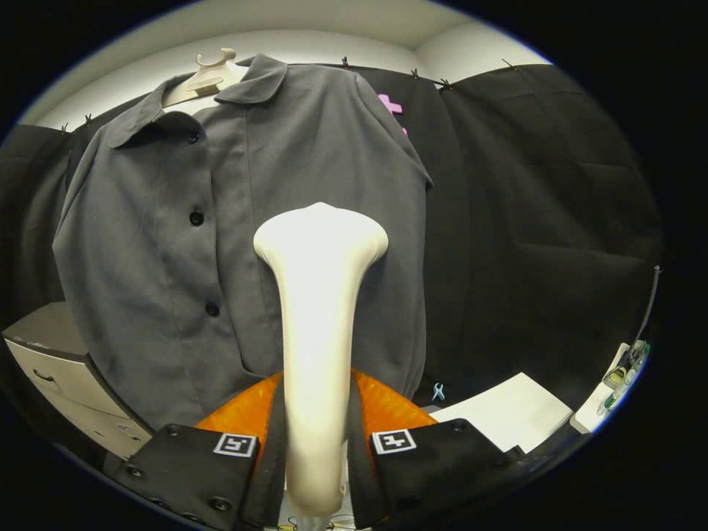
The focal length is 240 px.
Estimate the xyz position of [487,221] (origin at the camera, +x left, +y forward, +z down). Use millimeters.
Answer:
(-649, 1015, -242)

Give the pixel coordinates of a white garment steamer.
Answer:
(318, 295)

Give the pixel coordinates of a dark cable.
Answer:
(650, 302)

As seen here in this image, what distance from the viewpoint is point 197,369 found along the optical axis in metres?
0.218

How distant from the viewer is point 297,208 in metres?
0.237

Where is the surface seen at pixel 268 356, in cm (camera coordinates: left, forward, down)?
(9.2, 23.6, 11.6)

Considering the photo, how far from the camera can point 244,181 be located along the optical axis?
219 mm

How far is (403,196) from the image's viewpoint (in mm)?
229

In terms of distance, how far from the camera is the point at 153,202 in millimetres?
191

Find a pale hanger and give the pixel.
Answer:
(207,74)

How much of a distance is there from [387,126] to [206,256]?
25.3cm

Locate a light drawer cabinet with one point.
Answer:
(60, 369)

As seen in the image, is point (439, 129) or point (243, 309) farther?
point (439, 129)

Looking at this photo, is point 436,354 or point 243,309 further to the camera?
point 436,354

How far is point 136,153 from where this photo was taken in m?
0.172

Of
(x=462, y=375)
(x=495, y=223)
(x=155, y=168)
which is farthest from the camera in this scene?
(x=462, y=375)

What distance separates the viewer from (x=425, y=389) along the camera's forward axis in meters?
1.318

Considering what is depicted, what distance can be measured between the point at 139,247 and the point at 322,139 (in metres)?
0.255

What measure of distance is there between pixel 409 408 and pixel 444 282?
1.129 meters

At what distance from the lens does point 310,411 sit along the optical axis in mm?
95

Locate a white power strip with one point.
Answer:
[602,392]

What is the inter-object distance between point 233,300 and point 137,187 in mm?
201

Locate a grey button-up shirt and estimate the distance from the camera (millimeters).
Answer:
(192,243), 204 millimeters
